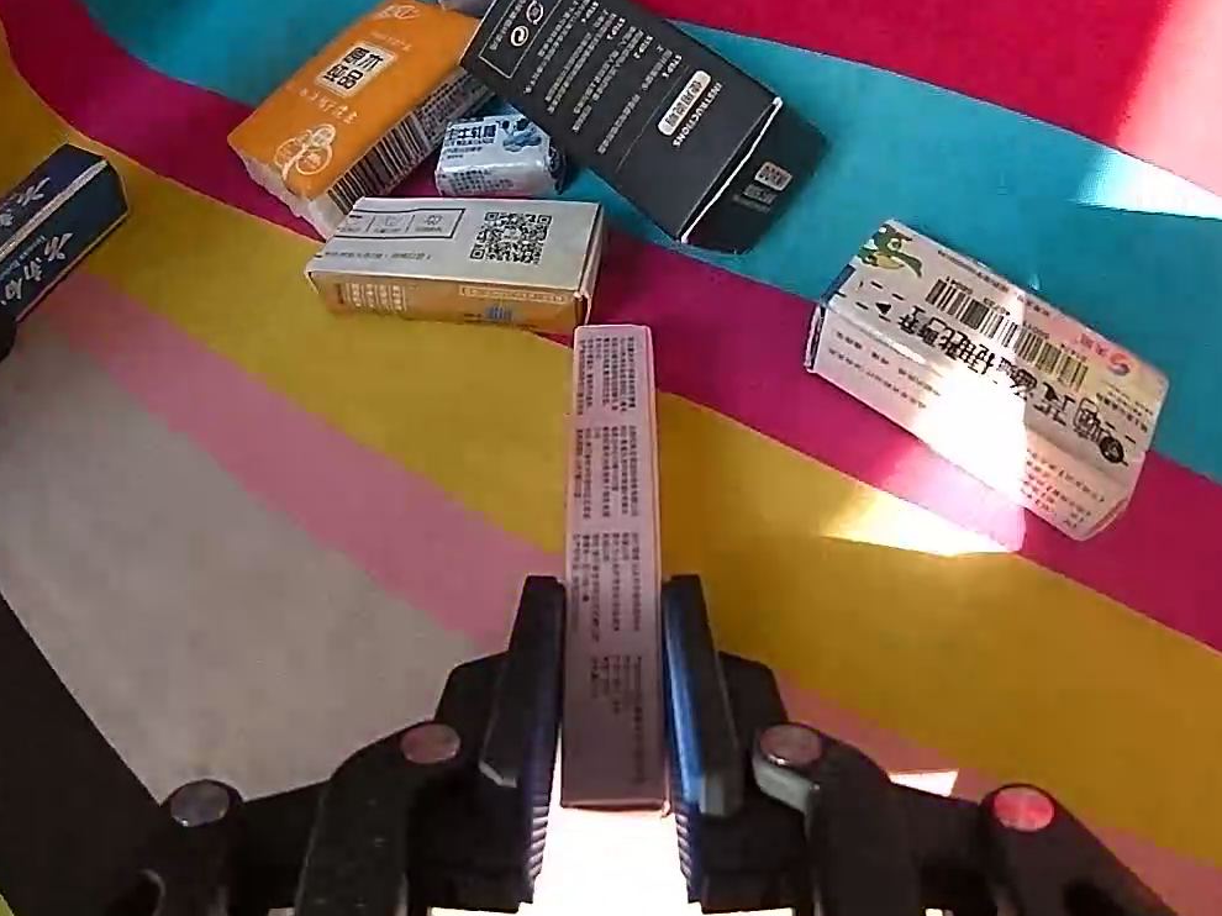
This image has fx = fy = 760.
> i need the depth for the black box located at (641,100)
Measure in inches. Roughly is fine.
Somewhere near 6 inches.
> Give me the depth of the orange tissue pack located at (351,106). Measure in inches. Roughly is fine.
About 8 inches.
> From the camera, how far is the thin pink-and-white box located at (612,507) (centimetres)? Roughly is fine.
Around 13 centimetres.
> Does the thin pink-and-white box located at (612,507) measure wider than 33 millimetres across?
no
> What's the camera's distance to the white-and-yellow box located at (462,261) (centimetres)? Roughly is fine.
Around 17 centimetres.
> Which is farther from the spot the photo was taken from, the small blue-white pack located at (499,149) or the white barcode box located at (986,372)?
Probably the small blue-white pack.
